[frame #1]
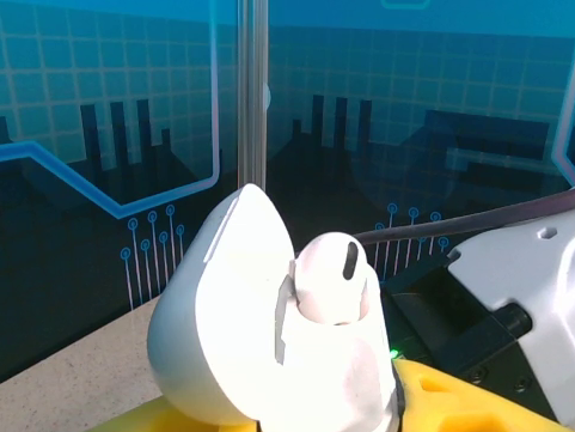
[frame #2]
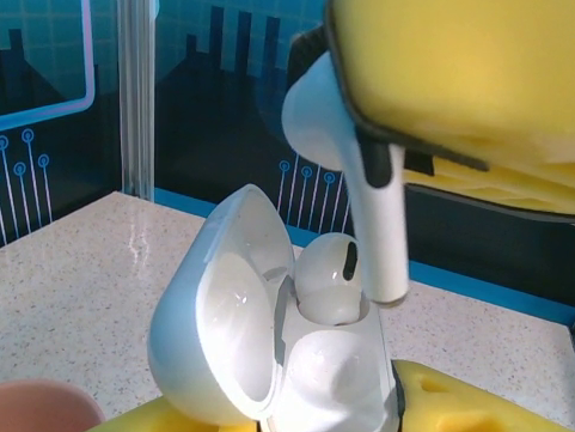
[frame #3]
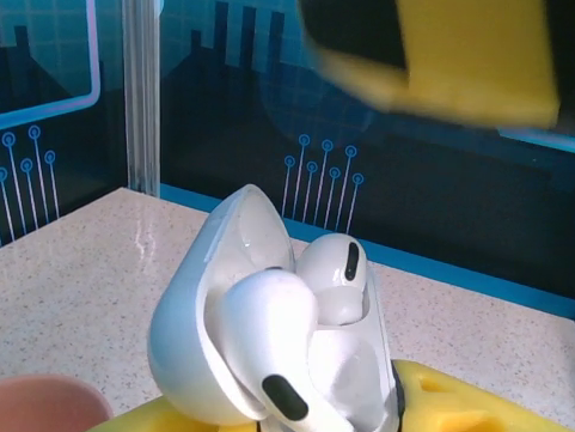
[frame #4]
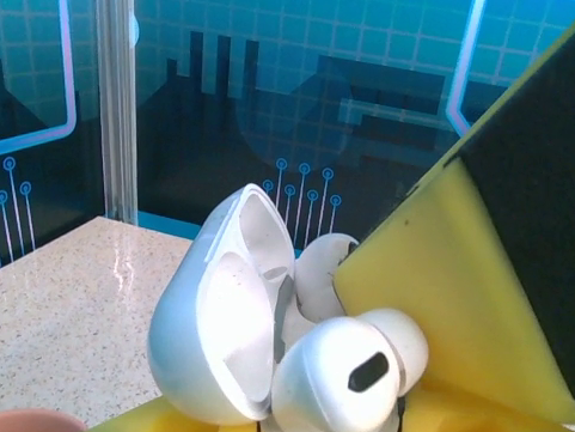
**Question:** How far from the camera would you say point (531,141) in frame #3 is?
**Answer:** 58.5 cm.

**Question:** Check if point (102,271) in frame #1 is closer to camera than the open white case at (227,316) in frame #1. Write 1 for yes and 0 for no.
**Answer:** 0

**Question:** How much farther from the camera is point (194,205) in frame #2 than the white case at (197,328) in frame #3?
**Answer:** 74.8 cm.

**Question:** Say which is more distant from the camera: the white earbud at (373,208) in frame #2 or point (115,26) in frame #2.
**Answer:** Point (115,26) in frame #2.

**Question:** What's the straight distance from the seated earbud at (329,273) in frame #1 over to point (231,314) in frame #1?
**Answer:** 2.9 cm.

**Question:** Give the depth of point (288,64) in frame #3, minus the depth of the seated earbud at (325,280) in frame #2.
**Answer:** 57.8 cm.

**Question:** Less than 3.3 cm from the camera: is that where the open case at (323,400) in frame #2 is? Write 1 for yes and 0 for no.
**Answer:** 0

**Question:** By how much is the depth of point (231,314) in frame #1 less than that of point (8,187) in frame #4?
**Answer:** 54.8 cm.

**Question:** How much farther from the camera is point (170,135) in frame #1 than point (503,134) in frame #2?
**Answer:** 66.6 cm.

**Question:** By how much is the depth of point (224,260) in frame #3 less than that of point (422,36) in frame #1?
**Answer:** 59.8 cm.

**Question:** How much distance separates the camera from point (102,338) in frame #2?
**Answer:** 48.0 cm.

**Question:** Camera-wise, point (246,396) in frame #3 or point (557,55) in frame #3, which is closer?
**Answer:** Point (246,396) in frame #3.

